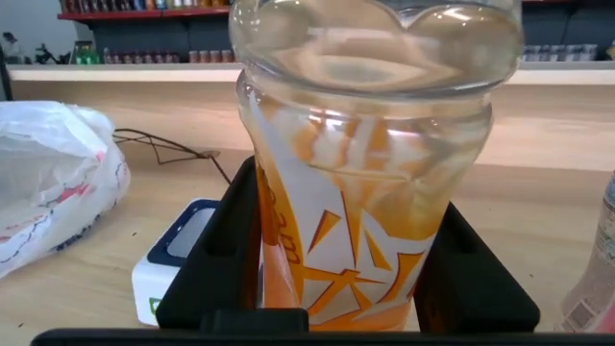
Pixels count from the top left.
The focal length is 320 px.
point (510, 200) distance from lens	415 mm
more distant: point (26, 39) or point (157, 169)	Point (26, 39)
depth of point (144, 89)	637 mm
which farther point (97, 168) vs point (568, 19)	Point (568, 19)
